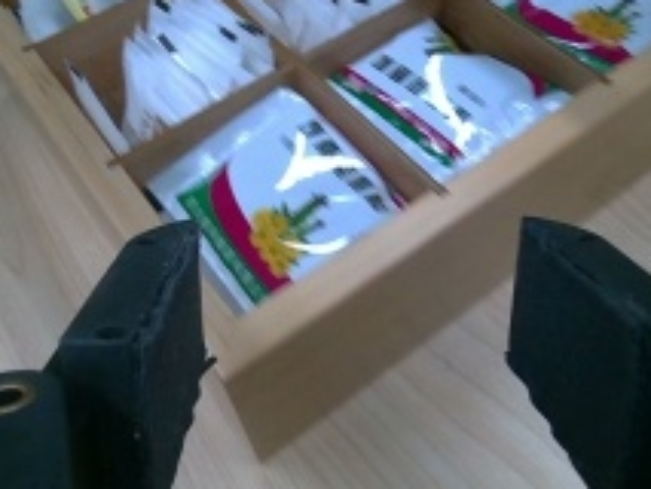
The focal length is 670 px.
(1) Compared with the surface at column 304, row 340, is the surface at column 518, row 47 farther from the camera? True or false?
Solution: true
(2) Compared with the surface at column 615, row 432, is the surface at column 313, row 472 farther from the camera? True or false?
Solution: true
(3) Compared with the surface at column 285, row 307, is the surface at column 310, row 59 farther from the camera? True or false?
Solution: true
(4) Measure the straight-line distance from the surface at column 518, row 47 to the surface at column 285, row 307. In millimeters, please. Number only.
Solution: 128
(5) Checking: how far is the surface at column 279, row 411 from my camera right now in millimeters? Number only.
Solution: 198
